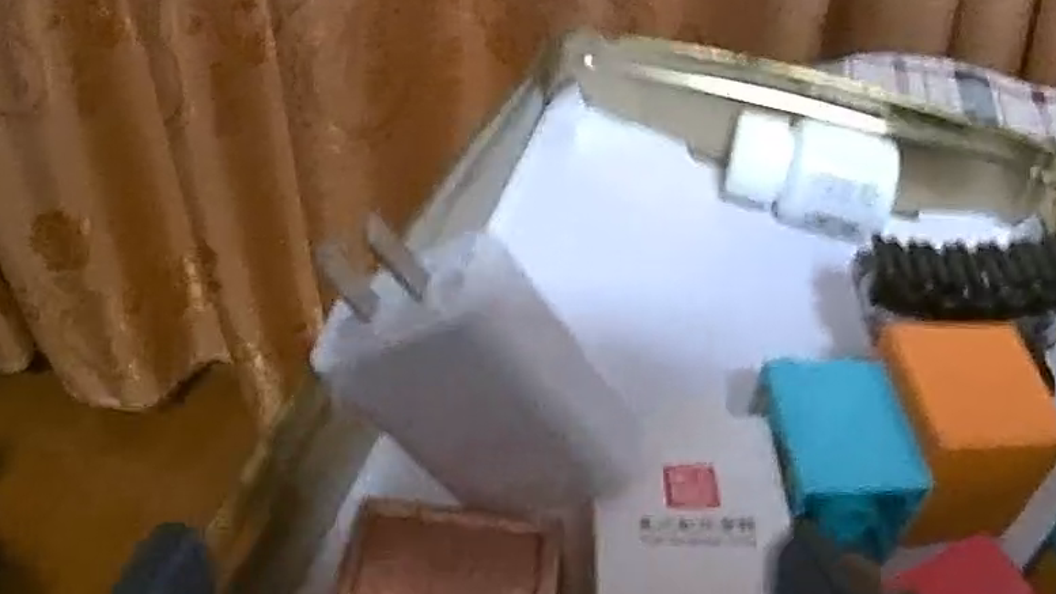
Query: Would the white charger take up less of the picture if it were relocated to the white bottle at (812, 176)'s position?
Result: yes
Query: To stretch a string straight from the camera to one object, which needs the shorter string, the white bottle at (812, 176) or the white charger?
Result: the white charger
Query: Measuring how far the black comb is from the white charger, with the tape's end hooked on the white charger, which way does the tape run across the photo: right or left?
Result: right
Query: If the white charger is going to bump into the white bottle at (812, 176) by moving sideways, it has to move which way in the picture, left or right?
Result: right
Query: Sweeping your gaze down the frame from its upper edge, which would you notice first, the white charger or the white bottle at (812, 176)?
Result: the white bottle
Query: If the white bottle at (812, 176) were shoved straight toward the black comb, which way would it slide in the camera's view, left or right?
Result: right
